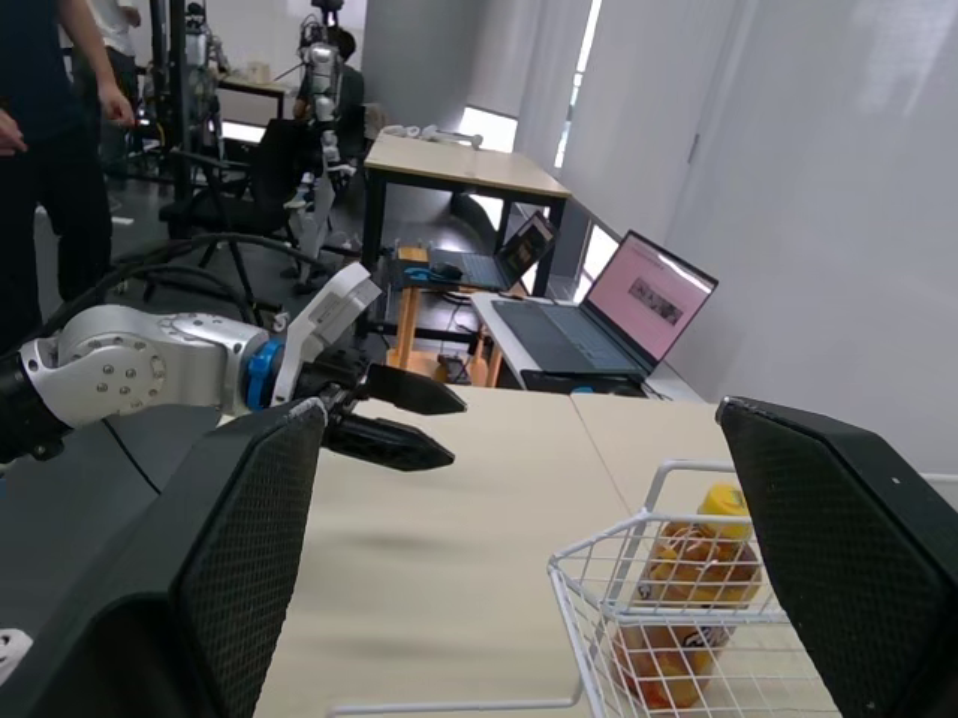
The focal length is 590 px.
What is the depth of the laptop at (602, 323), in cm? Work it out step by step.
True size ≈ 36.1 cm
Edge pixels: (535, 358), (701, 272)
Size in pixels = √((701 - 535)² + (358 - 272)²) = 187 px
Depth = focal length · true size / size in pixels = 590 · 36.1 / 187 = 113.9 cm
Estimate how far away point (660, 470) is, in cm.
21.9
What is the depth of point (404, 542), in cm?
46.3
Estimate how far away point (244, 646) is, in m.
0.069
